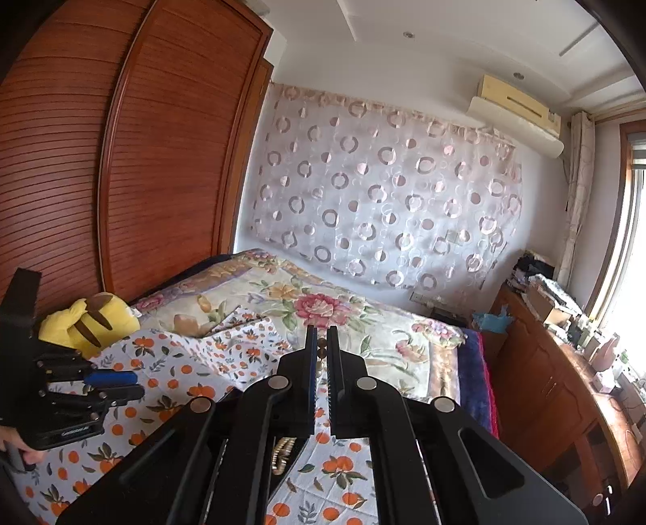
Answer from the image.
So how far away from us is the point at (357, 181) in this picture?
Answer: 189.5 cm
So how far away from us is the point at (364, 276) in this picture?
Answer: 211.8 cm
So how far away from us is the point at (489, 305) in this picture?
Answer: 180.7 cm
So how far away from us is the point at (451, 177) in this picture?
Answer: 164.2 cm
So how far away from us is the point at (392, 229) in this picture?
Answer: 192.8 cm
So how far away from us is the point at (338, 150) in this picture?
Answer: 185.6 cm
